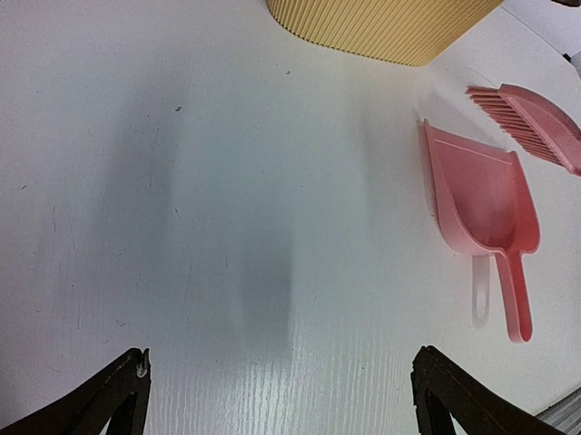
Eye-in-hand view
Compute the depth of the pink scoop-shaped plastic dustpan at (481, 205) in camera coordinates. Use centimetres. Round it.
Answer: It's about 26 cm away.
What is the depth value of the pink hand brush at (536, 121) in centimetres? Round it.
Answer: Maybe 18 cm.
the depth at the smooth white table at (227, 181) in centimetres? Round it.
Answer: 21 cm from the camera.
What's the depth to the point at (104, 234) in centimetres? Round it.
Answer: 18 cm from the camera.
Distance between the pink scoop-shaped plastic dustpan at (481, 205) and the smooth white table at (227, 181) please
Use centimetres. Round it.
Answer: It comes to 24 cm.
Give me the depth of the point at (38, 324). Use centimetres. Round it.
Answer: Depth: 15 cm.
